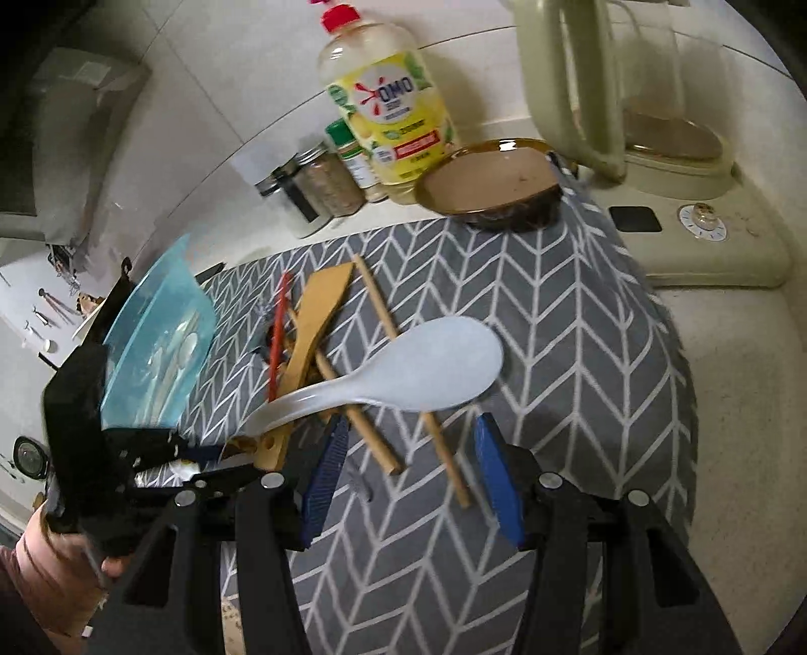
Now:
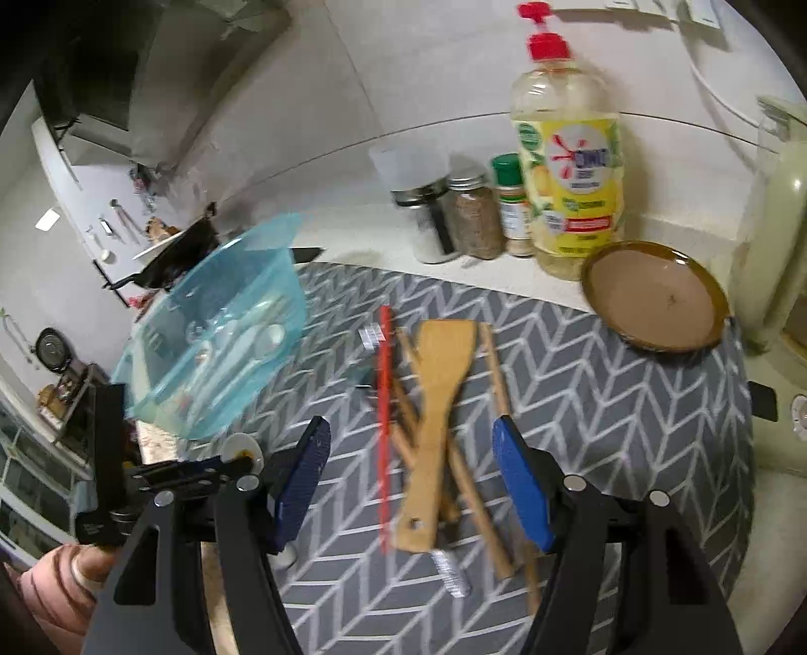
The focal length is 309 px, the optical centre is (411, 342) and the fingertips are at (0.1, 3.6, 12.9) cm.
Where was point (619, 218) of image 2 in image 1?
[446, 131]
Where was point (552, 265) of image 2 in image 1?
[402, 195]
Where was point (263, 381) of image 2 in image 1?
[192, 385]
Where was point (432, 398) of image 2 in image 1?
[303, 335]
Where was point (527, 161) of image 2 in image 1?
[346, 115]
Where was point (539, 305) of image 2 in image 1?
[392, 229]
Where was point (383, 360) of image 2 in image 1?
[276, 325]
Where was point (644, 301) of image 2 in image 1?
[491, 189]
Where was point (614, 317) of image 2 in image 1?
[457, 208]
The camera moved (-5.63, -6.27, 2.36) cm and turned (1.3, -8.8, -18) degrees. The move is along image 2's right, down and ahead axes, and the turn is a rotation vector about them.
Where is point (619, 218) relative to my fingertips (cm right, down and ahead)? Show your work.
Match in image 1: (446, 131)
Lens distortion: too large to triangulate
Estimated depth ≈ 22.1 cm
Right of the camera ≈ 19.2 cm
Down from the camera ≈ -11.5 cm
Offset = (right, down, depth) - fingertips = (19.2, -11.5, 22.1) - (0.1, 3.6, 12.9) = (19.1, -15.1, 9.2) cm
Would closing now pinch that exact spot? no
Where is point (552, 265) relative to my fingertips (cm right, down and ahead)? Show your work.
Match in image 1: (402, 195)
Lens distortion: too large to triangulate
Estimated depth ≈ 28.1 cm
Right of the camera ≈ 14.2 cm
Down from the camera ≈ -7.8 cm
Offset = (right, down, depth) - fingertips = (14.2, -7.8, 28.1) - (0.1, 3.6, 12.9) = (14.1, -11.4, 15.2) cm
Would closing now pinch that exact spot? no
